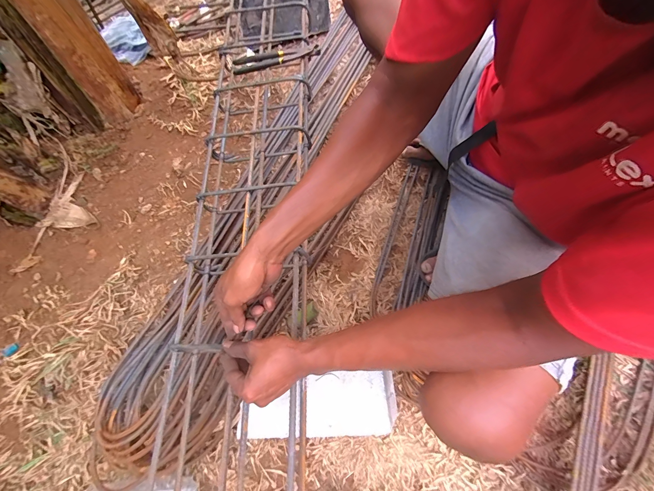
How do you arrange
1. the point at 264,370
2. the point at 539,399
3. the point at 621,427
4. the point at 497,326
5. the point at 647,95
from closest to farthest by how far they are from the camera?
the point at 647,95
the point at 497,326
the point at 539,399
the point at 264,370
the point at 621,427

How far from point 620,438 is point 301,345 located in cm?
71.5

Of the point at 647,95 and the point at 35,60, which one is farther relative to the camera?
the point at 35,60

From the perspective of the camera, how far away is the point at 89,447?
2.283 ft

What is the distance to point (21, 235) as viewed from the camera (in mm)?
822

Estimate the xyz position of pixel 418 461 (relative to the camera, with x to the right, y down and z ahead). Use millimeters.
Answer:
(191, 453, 605)

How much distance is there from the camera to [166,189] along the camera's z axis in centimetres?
87.1

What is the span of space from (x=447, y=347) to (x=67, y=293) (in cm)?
96.0

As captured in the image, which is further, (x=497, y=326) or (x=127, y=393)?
(x=127, y=393)

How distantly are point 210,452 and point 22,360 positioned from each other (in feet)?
1.781

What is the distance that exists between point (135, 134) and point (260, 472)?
3.309 feet

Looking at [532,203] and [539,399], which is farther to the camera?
[532,203]

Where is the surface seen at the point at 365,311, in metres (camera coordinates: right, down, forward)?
(0.096, 0.163, 0.715)

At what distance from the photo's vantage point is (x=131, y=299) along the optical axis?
2.530 feet

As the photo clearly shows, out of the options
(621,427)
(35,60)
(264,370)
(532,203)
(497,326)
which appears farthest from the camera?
(35,60)

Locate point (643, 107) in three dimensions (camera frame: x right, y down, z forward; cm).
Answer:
(18.4, -8.0, 16.8)

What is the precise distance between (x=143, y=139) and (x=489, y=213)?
3.258 feet

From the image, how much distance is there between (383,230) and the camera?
804 mm

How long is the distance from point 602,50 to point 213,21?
1.642 m

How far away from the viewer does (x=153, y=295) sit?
0.785 meters

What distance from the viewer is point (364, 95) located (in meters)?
0.344

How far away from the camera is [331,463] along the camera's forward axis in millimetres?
630

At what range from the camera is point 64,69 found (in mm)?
759
